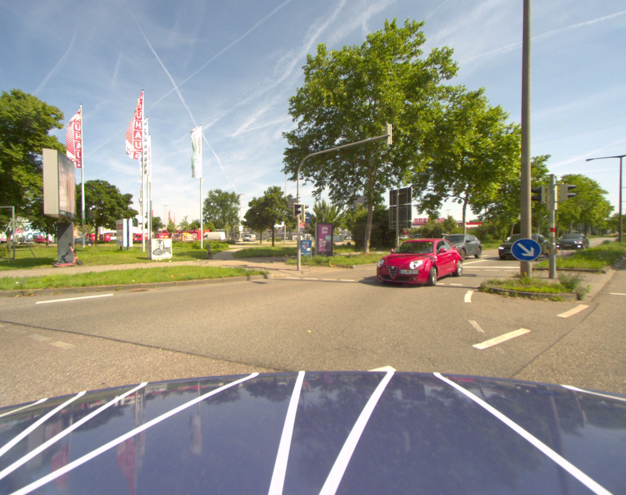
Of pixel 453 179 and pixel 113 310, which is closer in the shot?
pixel 113 310

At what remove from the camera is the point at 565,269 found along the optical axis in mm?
10890

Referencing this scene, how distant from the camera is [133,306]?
6.40 m

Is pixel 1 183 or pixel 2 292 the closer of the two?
pixel 2 292

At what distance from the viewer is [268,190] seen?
95.5 ft

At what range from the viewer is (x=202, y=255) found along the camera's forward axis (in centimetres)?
1886

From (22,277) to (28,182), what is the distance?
25683 millimetres

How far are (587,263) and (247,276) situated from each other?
1432 cm

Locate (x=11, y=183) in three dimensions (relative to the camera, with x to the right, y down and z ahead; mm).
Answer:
(-32758, -6934, 26994)

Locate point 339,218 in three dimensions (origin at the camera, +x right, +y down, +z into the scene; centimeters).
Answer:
(246, -271, 2486)

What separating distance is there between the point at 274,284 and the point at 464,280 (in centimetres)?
697

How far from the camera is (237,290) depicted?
8.41m

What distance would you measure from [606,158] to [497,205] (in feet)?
39.4

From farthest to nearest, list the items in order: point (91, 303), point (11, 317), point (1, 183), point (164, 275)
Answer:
point (1, 183)
point (164, 275)
point (91, 303)
point (11, 317)

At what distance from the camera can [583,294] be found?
22.9 ft

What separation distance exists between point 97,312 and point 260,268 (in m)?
7.92

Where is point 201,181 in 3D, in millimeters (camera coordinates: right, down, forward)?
(-10639, -6219, 24286)

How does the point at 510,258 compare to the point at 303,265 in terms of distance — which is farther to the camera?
the point at 303,265

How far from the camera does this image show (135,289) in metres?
7.96

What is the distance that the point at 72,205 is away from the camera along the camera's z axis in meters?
13.7

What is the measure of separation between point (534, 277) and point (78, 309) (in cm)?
1451

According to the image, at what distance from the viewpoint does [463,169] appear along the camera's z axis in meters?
23.8

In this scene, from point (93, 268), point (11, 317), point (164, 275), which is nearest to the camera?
point (11, 317)
